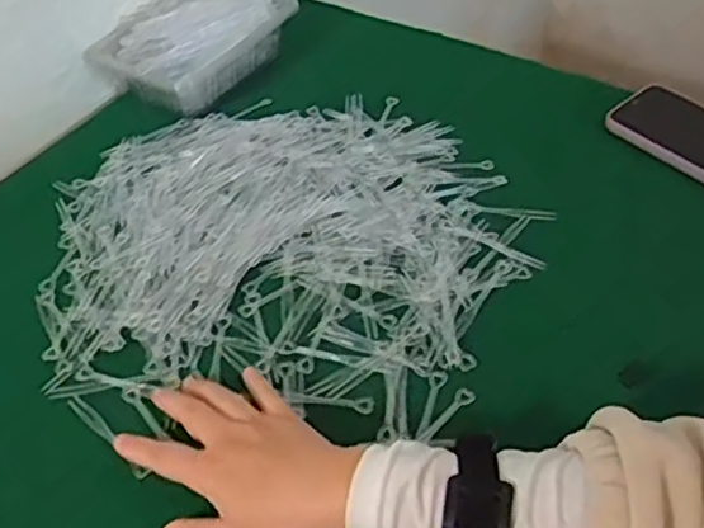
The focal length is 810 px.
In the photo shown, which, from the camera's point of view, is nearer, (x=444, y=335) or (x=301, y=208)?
(x=444, y=335)

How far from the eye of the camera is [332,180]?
0.669 metres

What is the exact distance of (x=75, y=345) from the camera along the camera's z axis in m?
0.590

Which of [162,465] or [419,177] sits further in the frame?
[419,177]

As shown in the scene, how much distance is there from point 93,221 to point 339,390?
0.268 metres

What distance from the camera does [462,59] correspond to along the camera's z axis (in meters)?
0.760

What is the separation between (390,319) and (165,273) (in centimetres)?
17.8

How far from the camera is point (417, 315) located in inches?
22.71

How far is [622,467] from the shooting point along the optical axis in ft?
1.340

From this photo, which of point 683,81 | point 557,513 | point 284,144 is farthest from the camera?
point 683,81

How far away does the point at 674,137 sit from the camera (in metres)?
0.671

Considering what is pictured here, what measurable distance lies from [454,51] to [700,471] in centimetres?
48.4

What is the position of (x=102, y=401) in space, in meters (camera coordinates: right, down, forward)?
(-0.170, 0.093, 0.558)

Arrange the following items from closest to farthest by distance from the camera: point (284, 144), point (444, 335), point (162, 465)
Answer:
point (162, 465) < point (444, 335) < point (284, 144)

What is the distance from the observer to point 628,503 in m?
0.400

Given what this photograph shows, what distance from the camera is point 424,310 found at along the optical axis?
1.893 feet

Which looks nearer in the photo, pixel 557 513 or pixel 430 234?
pixel 557 513

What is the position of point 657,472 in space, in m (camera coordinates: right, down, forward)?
(0.152, 0.104, 0.403)

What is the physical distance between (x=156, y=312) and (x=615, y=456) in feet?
1.113

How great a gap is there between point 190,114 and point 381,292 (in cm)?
29.8

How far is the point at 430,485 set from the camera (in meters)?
0.433

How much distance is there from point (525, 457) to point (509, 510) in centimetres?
3.9

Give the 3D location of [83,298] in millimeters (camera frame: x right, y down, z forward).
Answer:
(-204, 26, 620)
